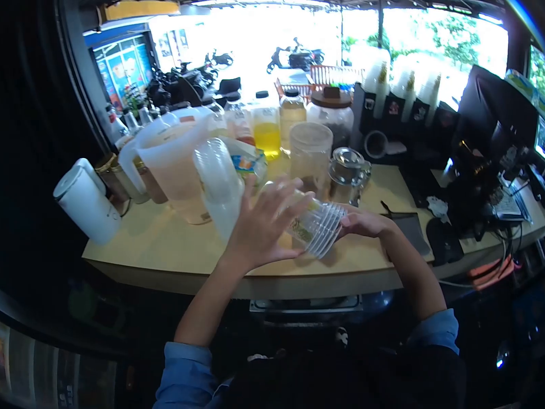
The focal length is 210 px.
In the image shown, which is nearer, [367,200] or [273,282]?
[273,282]

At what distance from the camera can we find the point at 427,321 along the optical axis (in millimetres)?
235

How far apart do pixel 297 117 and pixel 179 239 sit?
46.6cm

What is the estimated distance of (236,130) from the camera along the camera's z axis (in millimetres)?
669

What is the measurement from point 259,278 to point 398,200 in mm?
459

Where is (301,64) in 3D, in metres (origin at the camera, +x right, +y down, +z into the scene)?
(0.990, -4.513, 5.588)

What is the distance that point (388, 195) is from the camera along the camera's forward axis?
56.4 centimetres

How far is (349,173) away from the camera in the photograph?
48.4cm

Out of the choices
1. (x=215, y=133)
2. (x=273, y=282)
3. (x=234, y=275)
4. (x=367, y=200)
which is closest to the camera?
(x=234, y=275)

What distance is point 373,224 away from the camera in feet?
0.996

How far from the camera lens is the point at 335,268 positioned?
1.443 ft

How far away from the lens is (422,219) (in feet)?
1.595

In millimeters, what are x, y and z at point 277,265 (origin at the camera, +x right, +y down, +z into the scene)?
(12, 134, 451)

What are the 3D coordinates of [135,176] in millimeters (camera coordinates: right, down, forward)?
(-311, -66, 402)

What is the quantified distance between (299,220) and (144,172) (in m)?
0.440

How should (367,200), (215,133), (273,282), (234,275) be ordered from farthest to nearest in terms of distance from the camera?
(215,133) > (367,200) > (273,282) > (234,275)

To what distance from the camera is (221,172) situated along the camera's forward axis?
14.26 inches

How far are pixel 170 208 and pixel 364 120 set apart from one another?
65.1 cm

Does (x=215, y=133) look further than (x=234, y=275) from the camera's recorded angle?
Yes

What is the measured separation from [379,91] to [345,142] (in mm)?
204

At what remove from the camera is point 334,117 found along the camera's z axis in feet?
2.174

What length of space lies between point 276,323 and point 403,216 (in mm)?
1016
